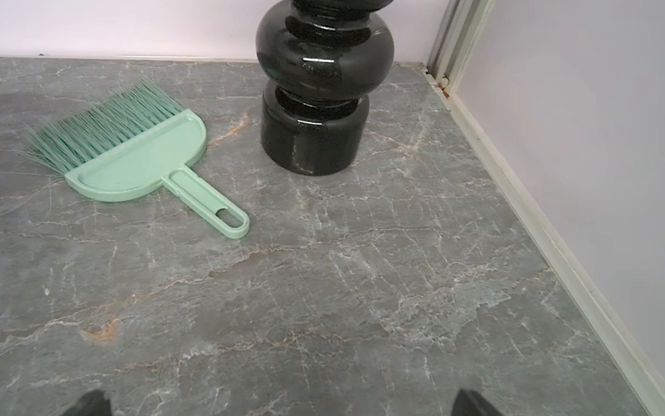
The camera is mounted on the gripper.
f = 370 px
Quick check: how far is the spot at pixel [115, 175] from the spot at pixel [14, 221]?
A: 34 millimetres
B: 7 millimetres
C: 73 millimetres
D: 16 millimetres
C
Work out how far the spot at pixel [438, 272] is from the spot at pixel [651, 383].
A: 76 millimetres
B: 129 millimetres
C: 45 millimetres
B
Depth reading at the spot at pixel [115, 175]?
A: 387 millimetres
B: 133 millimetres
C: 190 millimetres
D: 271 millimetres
D
